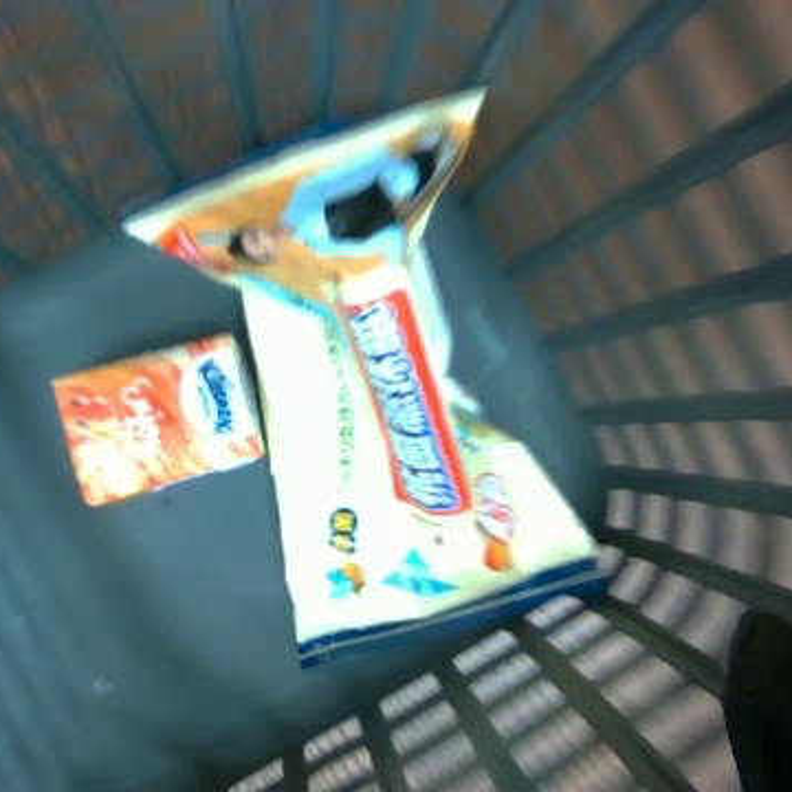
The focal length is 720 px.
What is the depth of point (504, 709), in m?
0.258
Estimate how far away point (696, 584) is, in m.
0.251
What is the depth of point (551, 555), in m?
0.288
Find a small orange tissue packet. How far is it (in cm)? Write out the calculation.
Position in the image: (152, 408)
Edge pixels: (69, 444), (249, 394)
Span in the image = sqrt((249 - 69)^2 + (444 - 394)^2) = 187 px
Actual span: about 7.5 cm
Depth = focal length * actual span / span in the image = 720 * 7.5 / 187 = 28.9 cm
